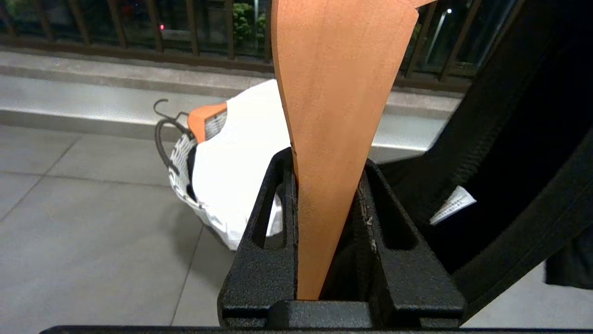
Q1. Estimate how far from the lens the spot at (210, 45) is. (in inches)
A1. 41.0

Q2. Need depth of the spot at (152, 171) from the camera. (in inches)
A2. 41.7

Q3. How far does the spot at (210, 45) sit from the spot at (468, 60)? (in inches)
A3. 35.4

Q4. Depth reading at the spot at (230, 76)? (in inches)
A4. 41.5

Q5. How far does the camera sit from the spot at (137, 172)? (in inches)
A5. 41.3

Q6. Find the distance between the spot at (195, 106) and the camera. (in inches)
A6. 42.7

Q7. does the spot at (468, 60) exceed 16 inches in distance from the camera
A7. yes

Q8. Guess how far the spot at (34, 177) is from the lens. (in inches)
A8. 38.8

